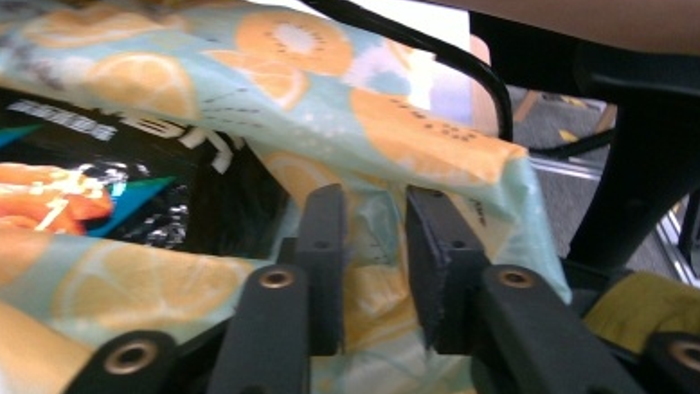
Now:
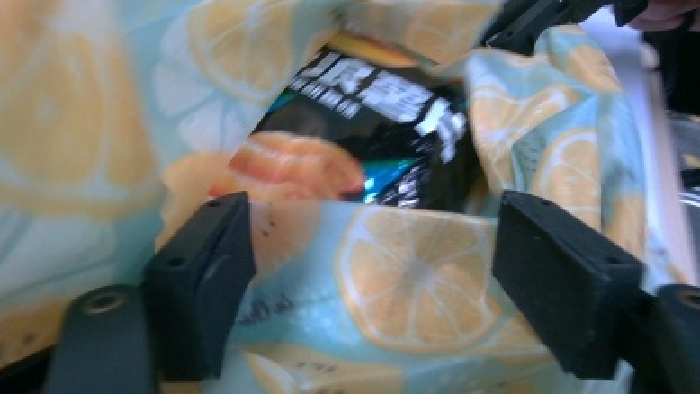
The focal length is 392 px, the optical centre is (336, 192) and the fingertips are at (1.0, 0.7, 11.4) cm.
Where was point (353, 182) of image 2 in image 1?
[96, 209]
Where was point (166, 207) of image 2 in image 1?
out of view
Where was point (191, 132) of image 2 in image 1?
out of view
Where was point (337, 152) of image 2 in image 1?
[78, 178]
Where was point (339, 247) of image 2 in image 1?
[64, 281]
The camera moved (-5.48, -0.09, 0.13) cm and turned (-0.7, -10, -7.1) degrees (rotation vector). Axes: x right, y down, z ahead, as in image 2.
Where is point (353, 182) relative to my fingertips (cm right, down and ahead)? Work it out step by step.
Match in image 1: (96, 209)
Lens distortion: small
Without the rotation = (96, 209) rotated by (0.7, 10, 7.1) degrees = (182, 180)
Disparity in x = 182 - 353 = -171 px
Pixels from centre = 182 - 336 = -154 px
Depth = (focal length · move right - pixels from centre · move ahead) / disparity = (392 · (-5.48) - (-154) · 0.13) / (-171) = (-2148.16 - (-20.02)) / (-171) = -2128.14 / (-171) = 12.4 cm
Right of the camera = (x - centre x) · depth / focal length = (353 - 336) · 12.4 / 392 = 0.5 cm
Down from the camera = (y - centre y) · depth / focal length = (182 - 192) · 12.4 / 392 = -0.3 cm
From the fingertips = (right, down, depth) - fingertips = (0.5, -0.3, 12.4) - (1.0, 0.7, 11.4) = (-0.5, -1.0, 1.0) cm
Between the fingers? maybe
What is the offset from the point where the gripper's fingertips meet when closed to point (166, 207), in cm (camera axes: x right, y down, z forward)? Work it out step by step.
Match in image 1: out of view, so can't triangulate
Estimated depth ≈ 8.7 cm
Right of the camera = (x - centre x) · depth / focal length = (166 - 336) · 8.7 / 392 = -3.8 cm
Down from the camera = (y - centre y) · depth / focal length = (207 - 192) · 8.7 / 392 = 0.3 cm
From the fingertips = (right, down, depth) - fingertips = (-3.8, 0.3, 8.7) - (1.0, 0.7, 11.4) = (-4.8, -0.4, -2.7) cm
Between the fingers? maybe
